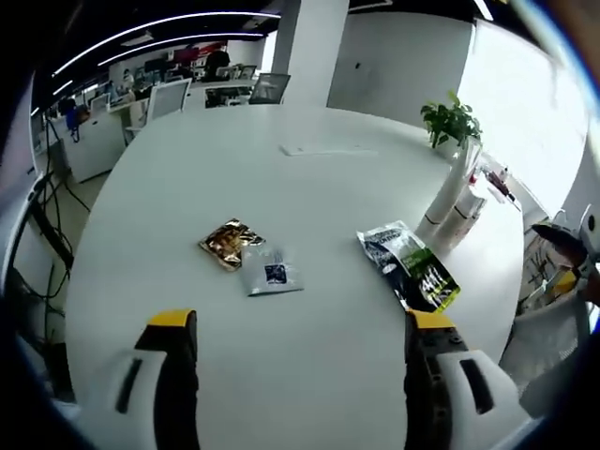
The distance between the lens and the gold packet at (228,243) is 22.7cm.
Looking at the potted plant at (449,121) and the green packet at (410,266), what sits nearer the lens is the green packet.
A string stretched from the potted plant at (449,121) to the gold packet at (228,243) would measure 104.7cm.
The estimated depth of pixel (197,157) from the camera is 36.9cm.
